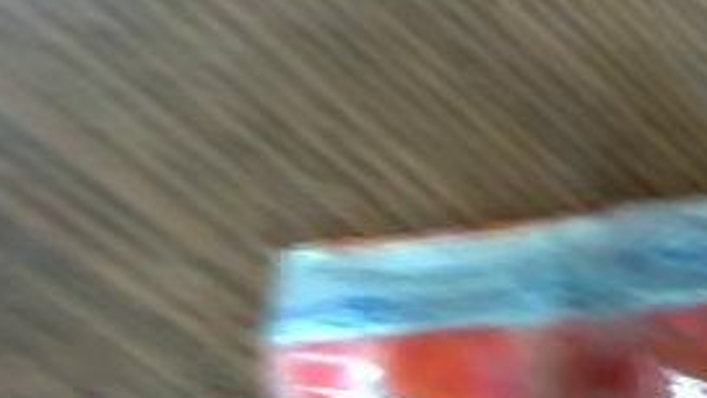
distance pixel (471,290) to pixel (422,292) (centimeters): 0.6
camera range to pixel (339,269) (centimeters): 11.6
spatial distance pixel (339,269) to pixel (282,97) (centimeters): 2.4
estimated 3D distance, pixel (224,212) to pixel (250,58) (centimeters): 2.1
pixel (422,292) distance to camera (centimeters): 10.8
camera range to pixel (471,290) (centimeters): 10.7
